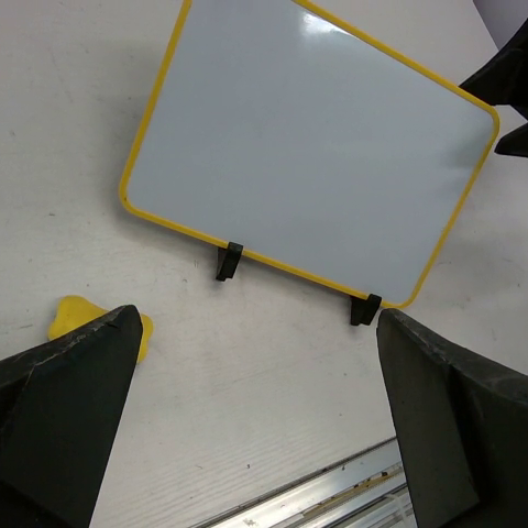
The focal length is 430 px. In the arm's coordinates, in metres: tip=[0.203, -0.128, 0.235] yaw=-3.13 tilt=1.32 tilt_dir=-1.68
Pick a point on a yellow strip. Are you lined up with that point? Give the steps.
Yellow strip: pixel (138, 142)
Where the gripper would land if it went straight down: (146, 394)
Gap right in the image ≈ -0.039 m
Gap up in the image ≈ 0.187 m
Image right, in the arm's axes = (cos(yaw), sin(yaw)) = (cos(-3.13), sin(-3.13)) = (-1.000, -0.012)
Image up, in the arm's axes = (-sin(yaw), cos(yaw)) = (0.012, -1.000)
Move = gap right · image right + gap up · image up = -0.039 · (-1.000, -0.012) + 0.187 · (0.012, -1.000) = (0.041, -0.187) m
New position = tip + move = (0.203, -0.128) + (0.041, -0.187) = (0.244, -0.315) m
Length of the move = √(0.041² + (-0.187)²) = 0.191 m
Lined up (within 0.02 m)? 0.191 ≥ 0.02, so no
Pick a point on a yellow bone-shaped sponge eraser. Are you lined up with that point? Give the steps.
Yellow bone-shaped sponge eraser: pixel (76, 310)
Where the gripper would land if it went straight down: (146, 394)
Gap right in the image ≈ -0.061 m
Gap up in the image ≈ 0.056 m
Image right, in the arm's axes = (cos(yaw), sin(yaw)) = (cos(-3.13), sin(-3.13)) = (-1.000, -0.012)
Image up, in the arm's axes = (-sin(yaw), cos(yaw)) = (0.012, -1.000)
Move = gap right · image right + gap up · image up = -0.061 · (-1.000, -0.012) + 0.056 · (0.012, -1.000) = (0.062, -0.055) m
New position = tip + move = (0.203, -0.128) + (0.062, -0.055) = (0.265, -0.183) m
Length of the move = √(0.062² + (-0.055)²) = 0.083 m
Lined up (within 0.02 m)? 0.083 ≥ 0.02, so no
